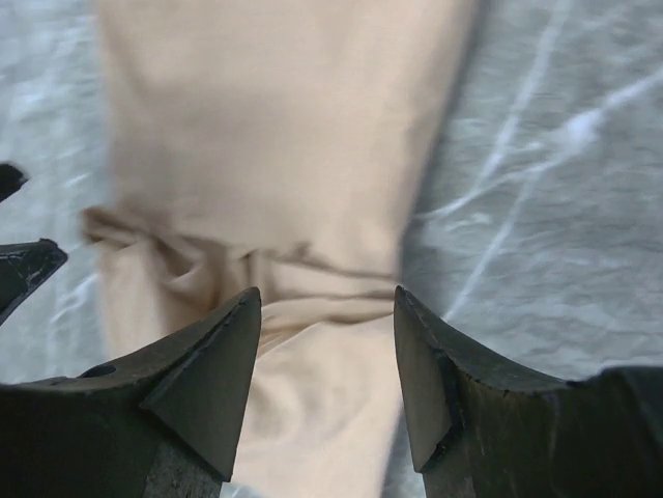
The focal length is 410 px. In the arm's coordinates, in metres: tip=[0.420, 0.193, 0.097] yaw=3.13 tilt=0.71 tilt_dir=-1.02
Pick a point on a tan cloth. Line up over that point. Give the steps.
Tan cloth: at (275, 123)
Where the gripper would land: (376, 255)
Offset right in the image ≈ -0.066 m
Offset up in the image ≈ 0.060 m
Image right, in the arm's axes = (cos(yaw), sin(yaw)) = (cos(3.13), sin(3.13)) = (-1.000, 0.012)
Image up, in the arm's axes = (-sin(yaw), cos(yaw)) = (-0.012, -1.000)
Move = offset right · image right + offset up · image up = -0.066 · (-1.000, 0.012) + 0.060 · (-0.012, -1.000) = (0.065, -0.061) m
Target = tip + move = (0.420, 0.193) + (0.065, -0.061) = (0.485, 0.132) m
Distance to move = √(0.065² + (-0.061)²) = 0.089 m
Lined up to begin with (within 0.02 m)? 0.089 ≥ 0.02, so no
